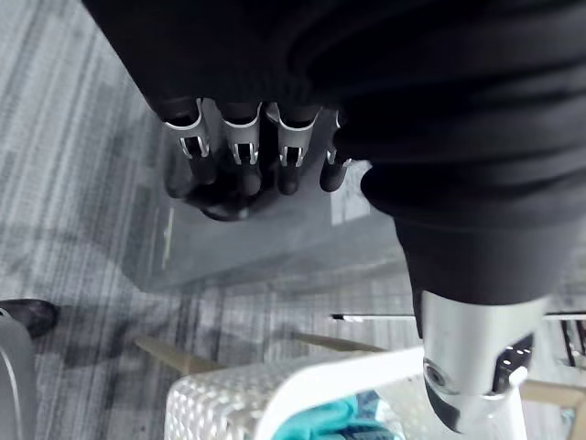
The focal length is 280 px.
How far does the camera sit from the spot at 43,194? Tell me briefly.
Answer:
The depth is 506 mm.
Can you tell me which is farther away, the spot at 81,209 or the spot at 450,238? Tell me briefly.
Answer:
The spot at 81,209 is further.
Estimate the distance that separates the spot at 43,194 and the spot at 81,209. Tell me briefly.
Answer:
The distance is about 60 mm.
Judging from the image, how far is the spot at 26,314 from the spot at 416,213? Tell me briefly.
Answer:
The distance is about 622 mm.
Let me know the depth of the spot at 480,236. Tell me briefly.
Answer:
About 64 mm from the camera.
